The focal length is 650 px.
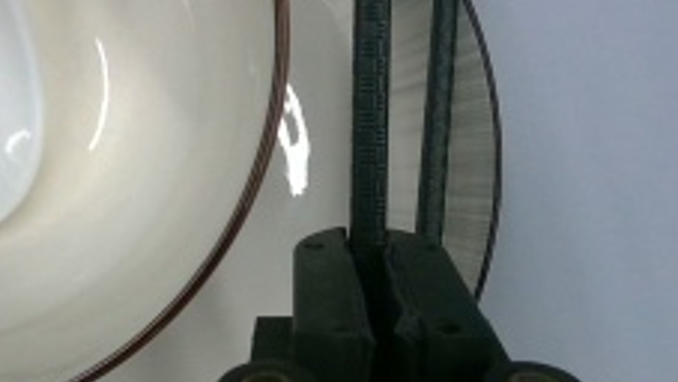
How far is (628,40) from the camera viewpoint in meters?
0.201

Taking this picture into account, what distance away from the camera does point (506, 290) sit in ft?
0.623

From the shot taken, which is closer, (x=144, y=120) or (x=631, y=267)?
(x=144, y=120)

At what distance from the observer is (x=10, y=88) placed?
0.123 metres

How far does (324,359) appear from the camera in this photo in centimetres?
7.7

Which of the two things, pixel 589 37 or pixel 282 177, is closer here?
pixel 282 177

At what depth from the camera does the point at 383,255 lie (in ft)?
0.327

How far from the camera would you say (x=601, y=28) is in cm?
19.8

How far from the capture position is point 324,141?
0.165 metres

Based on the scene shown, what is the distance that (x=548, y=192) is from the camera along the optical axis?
7.60 inches

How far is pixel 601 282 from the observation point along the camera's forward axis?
19.9 cm

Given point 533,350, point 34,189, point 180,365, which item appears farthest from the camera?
point 533,350

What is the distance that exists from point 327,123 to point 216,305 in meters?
0.053

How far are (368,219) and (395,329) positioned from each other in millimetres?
18

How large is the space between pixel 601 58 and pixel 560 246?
0.057 m

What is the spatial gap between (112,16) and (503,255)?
12.2cm

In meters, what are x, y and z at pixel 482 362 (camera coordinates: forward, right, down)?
(0.076, 0.017, 0.020)

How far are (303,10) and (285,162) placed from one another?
0.119ft

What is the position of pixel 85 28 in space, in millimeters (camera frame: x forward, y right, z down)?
(133, -52, -33)

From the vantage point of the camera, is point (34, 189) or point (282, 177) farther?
point (282, 177)

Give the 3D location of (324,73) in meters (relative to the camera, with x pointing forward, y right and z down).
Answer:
(0.161, -0.004, -0.028)

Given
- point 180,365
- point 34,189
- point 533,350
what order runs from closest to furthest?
point 34,189 < point 180,365 < point 533,350

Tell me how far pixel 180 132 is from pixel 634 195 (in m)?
0.139
